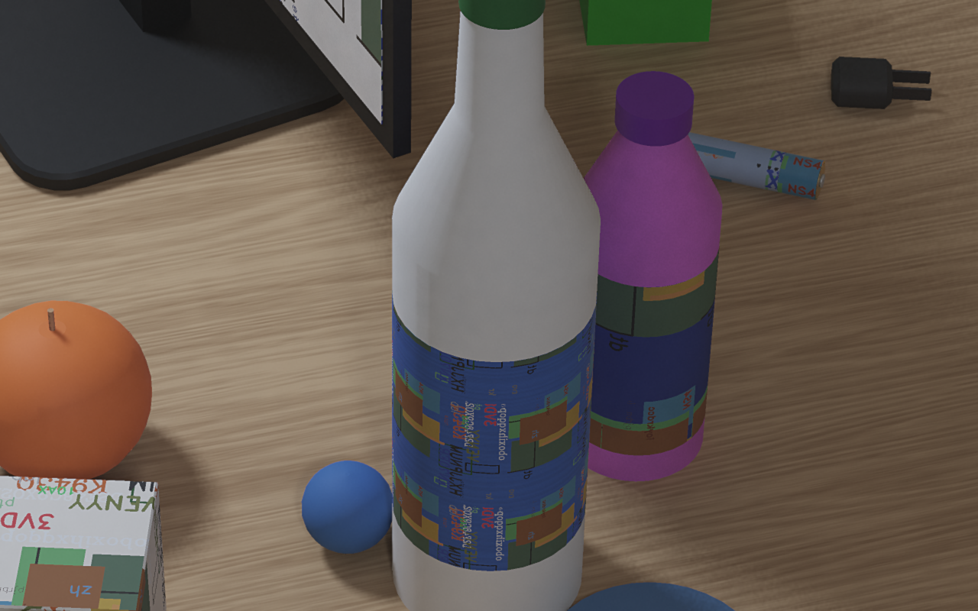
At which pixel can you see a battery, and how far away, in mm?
(760, 166), 1540 mm

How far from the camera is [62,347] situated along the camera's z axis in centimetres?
136.4

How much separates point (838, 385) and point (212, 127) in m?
0.316

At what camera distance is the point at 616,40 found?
5.341 ft

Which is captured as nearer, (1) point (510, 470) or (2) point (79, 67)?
(1) point (510, 470)

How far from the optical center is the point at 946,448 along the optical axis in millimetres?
1430

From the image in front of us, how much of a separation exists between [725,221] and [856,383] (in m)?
0.116

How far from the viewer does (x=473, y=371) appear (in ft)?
4.095

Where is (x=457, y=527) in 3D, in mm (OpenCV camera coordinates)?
(-12, 85, 1304)

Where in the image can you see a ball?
[348,507]

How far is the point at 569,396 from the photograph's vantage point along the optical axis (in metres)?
1.273

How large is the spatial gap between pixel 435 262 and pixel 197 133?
0.359 m

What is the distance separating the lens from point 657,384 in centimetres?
137.6

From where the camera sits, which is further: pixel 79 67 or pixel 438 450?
pixel 79 67

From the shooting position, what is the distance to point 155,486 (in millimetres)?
1304

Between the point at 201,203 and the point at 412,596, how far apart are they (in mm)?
267

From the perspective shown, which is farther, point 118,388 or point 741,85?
point 741,85

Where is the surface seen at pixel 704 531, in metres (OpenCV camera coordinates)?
(0.087, 0.092, 1.391)

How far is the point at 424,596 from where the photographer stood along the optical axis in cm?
134.1
